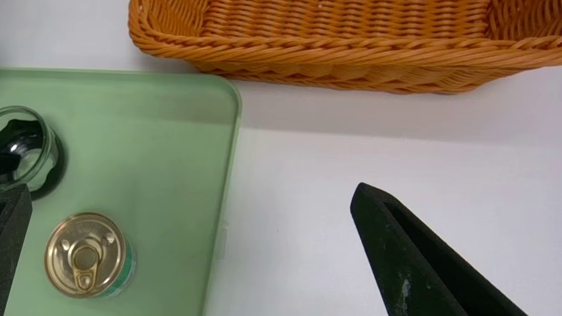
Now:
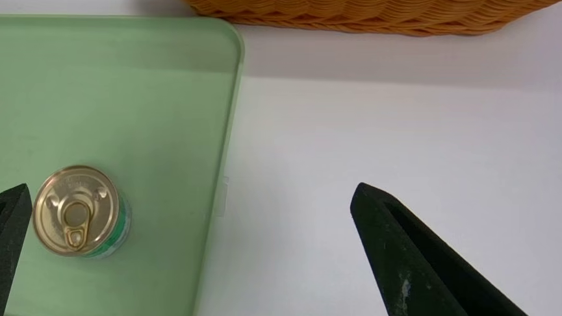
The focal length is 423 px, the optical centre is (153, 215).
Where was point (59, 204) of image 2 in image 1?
[69, 248]
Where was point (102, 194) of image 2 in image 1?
[110, 240]
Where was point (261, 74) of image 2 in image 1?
[259, 126]
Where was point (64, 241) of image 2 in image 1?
[74, 284]
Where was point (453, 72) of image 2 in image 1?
[433, 127]
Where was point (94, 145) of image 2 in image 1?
[102, 191]
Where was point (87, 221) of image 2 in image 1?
[96, 265]
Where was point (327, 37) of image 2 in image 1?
[318, 93]
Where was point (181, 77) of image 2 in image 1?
[183, 128]
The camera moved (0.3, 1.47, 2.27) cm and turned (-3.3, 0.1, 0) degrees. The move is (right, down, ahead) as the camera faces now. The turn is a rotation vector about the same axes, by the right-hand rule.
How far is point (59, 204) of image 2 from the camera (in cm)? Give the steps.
Same point in image 1: (69, 248)
Lens distortion: small
Corrected for the turn = (69, 248) rotated by (3.3, -0.1, 0) degrees = (68, 224)
Shift in y = 224 - 204 = 20 px
Pixels from centre = 224 - 215 = 9 px
Depth = (focal length × move down - pixels from centre × move ahead) / shift = (423 × 1.47 - 9 × 2.27) / 20 = (621.81 - 20.43) / 20 = 601.38 / 20 = 30.1 cm
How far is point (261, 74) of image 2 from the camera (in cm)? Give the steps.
Same point in image 1: (259, 126)
Lens distortion: small
Corrected for the turn = (259, 126) rotated by (3.3, -0.1, 0) degrees = (260, 100)
Shift in y = 100 - 74 = 26 px
Pixels from centre = 100 - 215 = -115 px
Depth = (focal length × move down - pixels from centre × move ahead) / shift = (423 × 1.47 - (-115) × 2.27) / 26 = (621.81 - (-261.05)) / 26 = 882.86 / 26 = 34.0 cm
